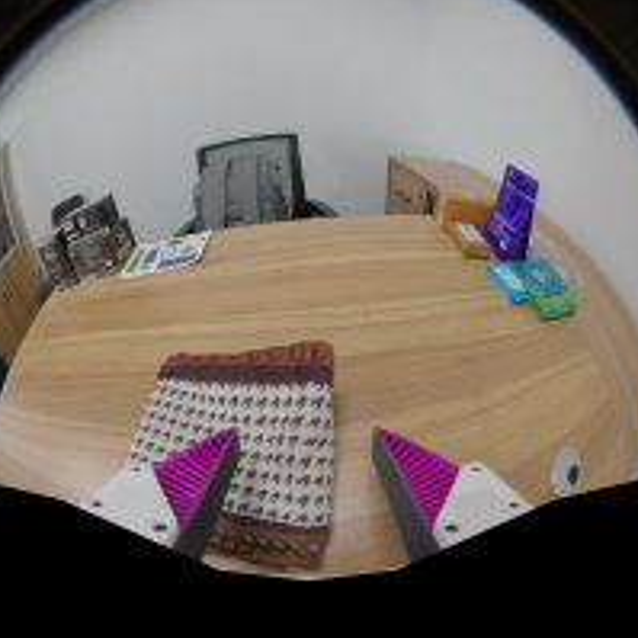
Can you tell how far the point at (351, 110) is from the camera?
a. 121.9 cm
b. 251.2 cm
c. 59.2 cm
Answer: a. 121.9 cm
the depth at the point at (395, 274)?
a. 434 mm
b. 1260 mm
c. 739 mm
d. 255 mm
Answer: a. 434 mm
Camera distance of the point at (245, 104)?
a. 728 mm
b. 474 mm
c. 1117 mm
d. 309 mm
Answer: c. 1117 mm
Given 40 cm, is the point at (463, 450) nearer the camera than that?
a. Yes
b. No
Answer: a. Yes
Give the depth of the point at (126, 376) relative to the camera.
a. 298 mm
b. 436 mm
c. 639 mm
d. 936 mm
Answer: a. 298 mm
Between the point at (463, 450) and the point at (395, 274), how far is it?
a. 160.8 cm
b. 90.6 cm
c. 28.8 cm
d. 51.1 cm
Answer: c. 28.8 cm
